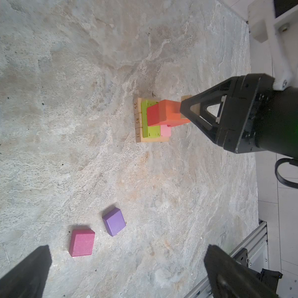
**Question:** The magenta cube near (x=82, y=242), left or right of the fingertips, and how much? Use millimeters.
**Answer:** 63 mm to the left

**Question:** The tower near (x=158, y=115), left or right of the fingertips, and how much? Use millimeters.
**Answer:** 53 mm to the right

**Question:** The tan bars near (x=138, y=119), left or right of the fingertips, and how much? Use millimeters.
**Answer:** 22 mm to the right

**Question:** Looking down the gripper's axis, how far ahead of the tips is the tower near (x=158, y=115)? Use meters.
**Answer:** 0.212 m

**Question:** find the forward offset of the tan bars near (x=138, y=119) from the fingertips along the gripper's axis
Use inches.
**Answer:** 9.5 in

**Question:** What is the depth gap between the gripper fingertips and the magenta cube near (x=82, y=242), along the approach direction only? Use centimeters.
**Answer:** 10.1 cm

